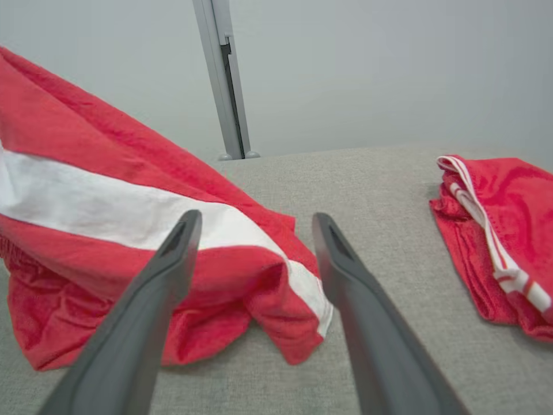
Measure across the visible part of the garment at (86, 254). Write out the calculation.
True size ≈ 17.6 cm
Edges: (25, 357), (159, 134)
Size in the image = √((159 - 25)² + (357 - 134)²) = 260 px
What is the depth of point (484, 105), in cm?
57.9
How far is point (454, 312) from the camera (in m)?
0.176
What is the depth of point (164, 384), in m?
0.162
